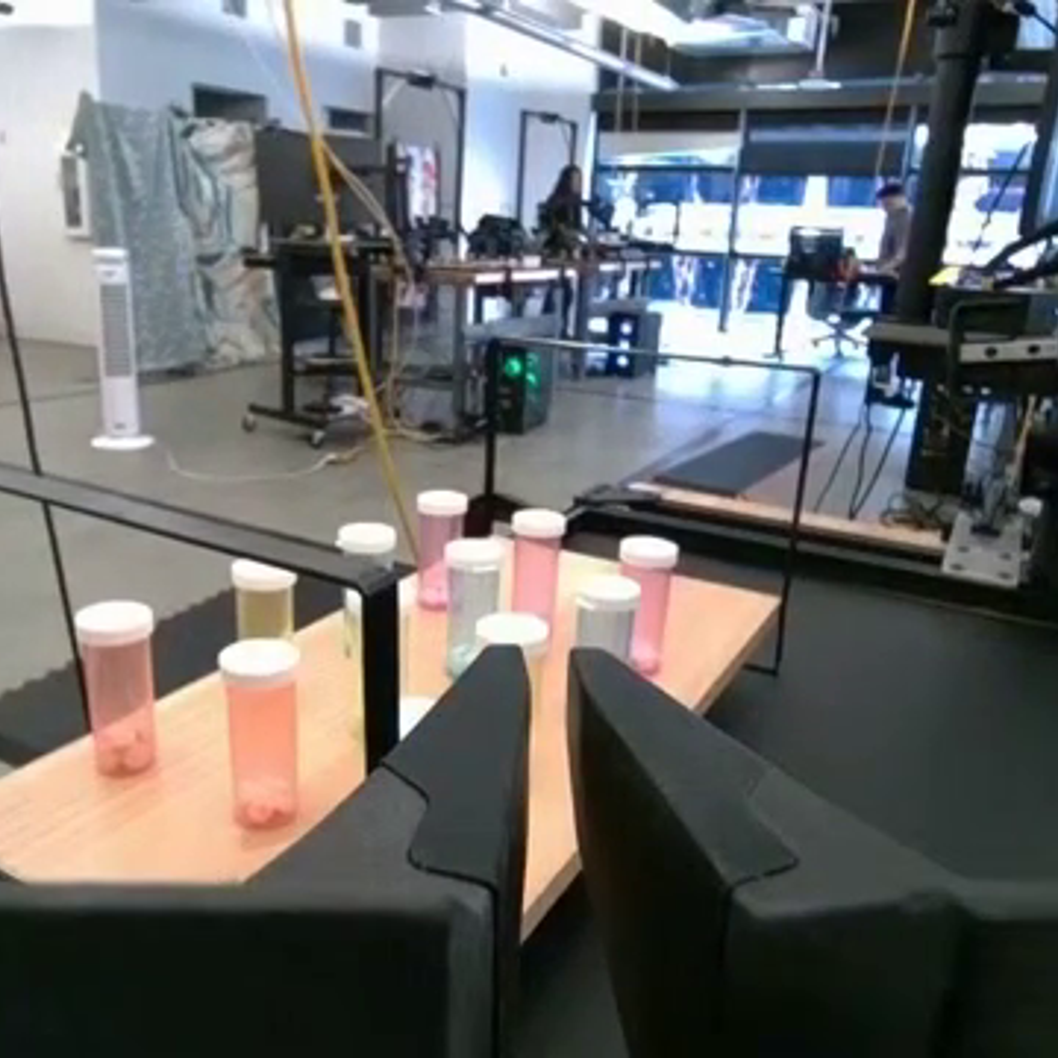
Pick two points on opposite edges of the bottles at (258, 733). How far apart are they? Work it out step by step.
Physical size ≈ 6.2 cm
Opposite edges: (258, 639), (258, 827)
Size in the image = 827 - 639 = 188 px
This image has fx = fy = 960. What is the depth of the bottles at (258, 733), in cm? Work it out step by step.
Depth = focal length × physical size / size in the image = 960 × 6.2 / 188 = 31.7 cm
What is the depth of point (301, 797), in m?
0.327
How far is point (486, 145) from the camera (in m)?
5.110
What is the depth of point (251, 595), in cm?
39.4
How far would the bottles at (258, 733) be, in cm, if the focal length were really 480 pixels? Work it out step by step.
Depth = focal length × physical size / size in the image = 480 × 6.2 / 188 = 15.8 cm
